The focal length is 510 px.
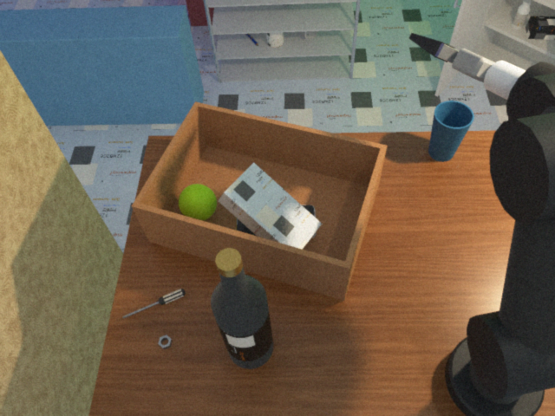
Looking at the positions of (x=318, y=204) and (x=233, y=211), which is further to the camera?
(x=318, y=204)

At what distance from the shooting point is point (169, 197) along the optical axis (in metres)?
0.969

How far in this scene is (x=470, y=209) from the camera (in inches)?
38.12

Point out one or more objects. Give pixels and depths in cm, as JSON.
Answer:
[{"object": "bottle", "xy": [242, 312], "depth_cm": 64.9}, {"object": "box", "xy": [269, 209], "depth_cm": 88.2}, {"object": "screwdriver", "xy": [162, 300], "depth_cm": 87.5}, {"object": "cup", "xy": [447, 135], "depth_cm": 96.1}]

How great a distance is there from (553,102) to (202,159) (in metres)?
0.685

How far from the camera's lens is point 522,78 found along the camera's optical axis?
624 mm

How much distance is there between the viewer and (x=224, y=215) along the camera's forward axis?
3.218 feet

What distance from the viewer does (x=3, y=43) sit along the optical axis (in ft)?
6.180

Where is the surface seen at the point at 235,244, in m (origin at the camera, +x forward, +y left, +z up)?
(0.843, 0.070, -0.061)

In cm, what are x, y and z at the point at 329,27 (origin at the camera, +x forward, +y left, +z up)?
(213.3, -22.1, 76.1)

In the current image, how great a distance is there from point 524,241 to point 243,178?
1.577ft

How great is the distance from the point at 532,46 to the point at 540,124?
6.351 ft

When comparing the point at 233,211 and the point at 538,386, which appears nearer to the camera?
the point at 538,386

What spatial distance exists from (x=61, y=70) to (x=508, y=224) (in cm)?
174.3

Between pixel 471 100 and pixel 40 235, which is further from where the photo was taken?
pixel 471 100

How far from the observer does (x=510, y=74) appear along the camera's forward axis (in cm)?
66.0

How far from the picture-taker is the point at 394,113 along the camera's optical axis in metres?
2.205

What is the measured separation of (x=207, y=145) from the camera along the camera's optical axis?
107.9 cm
